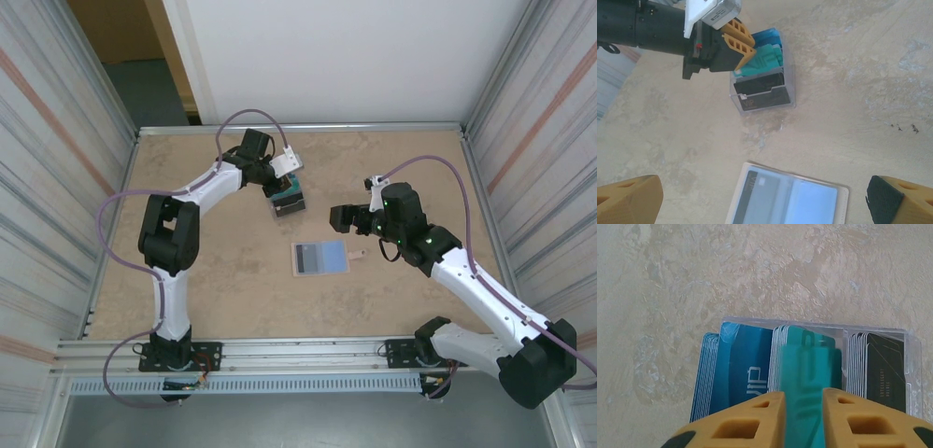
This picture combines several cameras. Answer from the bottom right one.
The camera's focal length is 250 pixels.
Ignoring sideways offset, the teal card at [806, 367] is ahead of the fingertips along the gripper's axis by 0.033 metres.
